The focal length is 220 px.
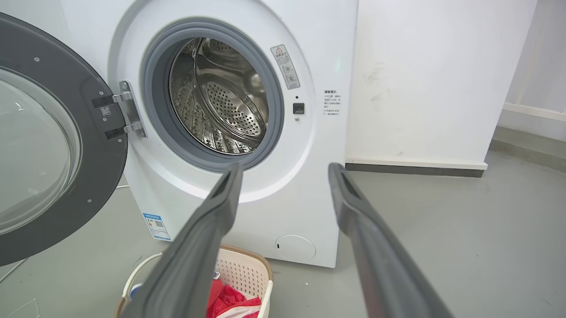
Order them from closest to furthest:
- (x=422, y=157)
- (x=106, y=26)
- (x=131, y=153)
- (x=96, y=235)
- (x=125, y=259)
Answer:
(x=106, y=26) < (x=131, y=153) < (x=125, y=259) < (x=96, y=235) < (x=422, y=157)

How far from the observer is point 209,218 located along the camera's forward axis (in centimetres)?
8.0

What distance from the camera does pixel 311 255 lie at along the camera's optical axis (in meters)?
0.610

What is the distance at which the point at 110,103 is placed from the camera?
48.3 centimetres

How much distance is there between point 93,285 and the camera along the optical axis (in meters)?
0.641

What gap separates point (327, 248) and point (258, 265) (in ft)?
0.622

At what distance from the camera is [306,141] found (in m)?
0.467

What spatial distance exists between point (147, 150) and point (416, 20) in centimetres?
101.2

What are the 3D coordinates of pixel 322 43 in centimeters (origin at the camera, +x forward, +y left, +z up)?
(36.1, -6.9, 18.9)

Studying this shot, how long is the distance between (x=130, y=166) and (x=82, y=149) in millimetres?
158

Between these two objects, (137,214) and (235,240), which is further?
(137,214)

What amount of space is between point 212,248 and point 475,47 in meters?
1.115

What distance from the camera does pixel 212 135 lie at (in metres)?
0.779

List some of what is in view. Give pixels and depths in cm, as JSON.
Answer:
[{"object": "machine", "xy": [319, 66], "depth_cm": 37.8}, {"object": "white wall", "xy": [433, 79], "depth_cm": 86.1}]

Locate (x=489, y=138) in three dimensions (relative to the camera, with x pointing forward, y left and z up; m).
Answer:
(0.904, -0.897, 0.079)

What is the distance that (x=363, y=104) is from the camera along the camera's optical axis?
966mm

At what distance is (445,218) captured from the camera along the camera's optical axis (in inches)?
31.15

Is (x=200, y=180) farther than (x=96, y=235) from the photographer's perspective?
No
